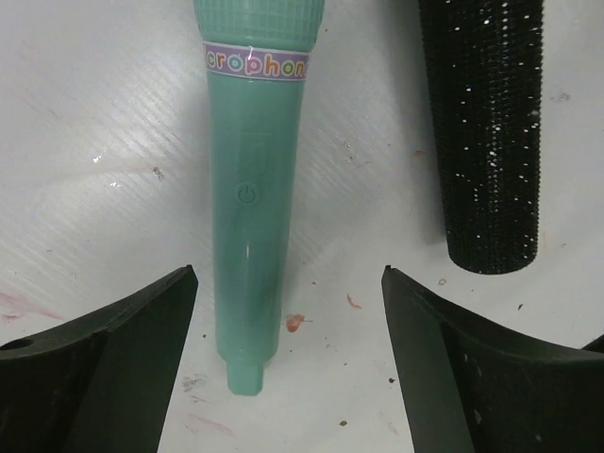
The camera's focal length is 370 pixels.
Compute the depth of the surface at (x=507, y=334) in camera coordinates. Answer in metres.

0.081 metres

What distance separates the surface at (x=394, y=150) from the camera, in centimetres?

17.2 centimetres

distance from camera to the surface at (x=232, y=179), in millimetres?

136 millimetres

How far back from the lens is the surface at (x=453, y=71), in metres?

0.130 metres

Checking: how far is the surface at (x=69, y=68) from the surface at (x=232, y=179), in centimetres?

8.0 centimetres

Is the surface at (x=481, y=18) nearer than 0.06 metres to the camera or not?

no

